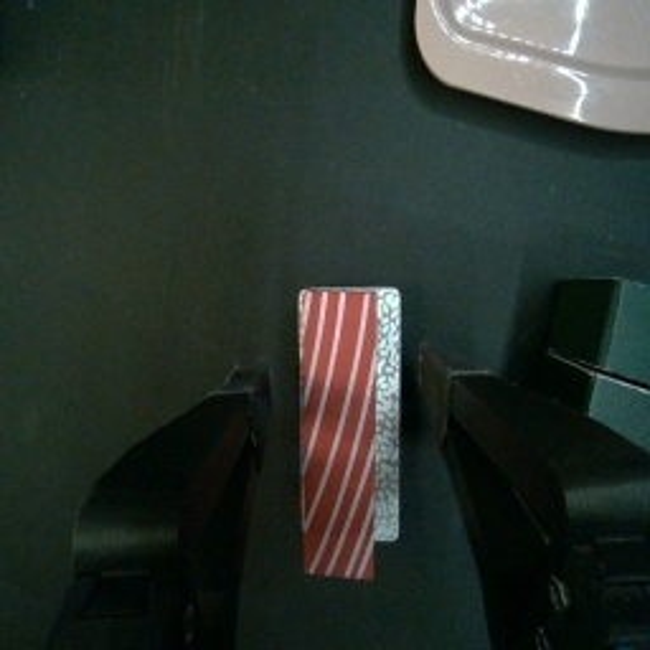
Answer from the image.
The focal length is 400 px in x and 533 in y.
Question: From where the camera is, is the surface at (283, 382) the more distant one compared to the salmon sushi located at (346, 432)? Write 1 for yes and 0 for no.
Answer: 1

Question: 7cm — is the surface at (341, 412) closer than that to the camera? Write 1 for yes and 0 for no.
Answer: 0

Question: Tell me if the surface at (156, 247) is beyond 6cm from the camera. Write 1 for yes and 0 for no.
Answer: 1

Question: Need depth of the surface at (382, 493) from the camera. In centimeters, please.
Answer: 13.2cm

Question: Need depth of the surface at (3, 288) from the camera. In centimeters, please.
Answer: 16.2cm

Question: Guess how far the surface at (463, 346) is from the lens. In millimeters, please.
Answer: 150mm

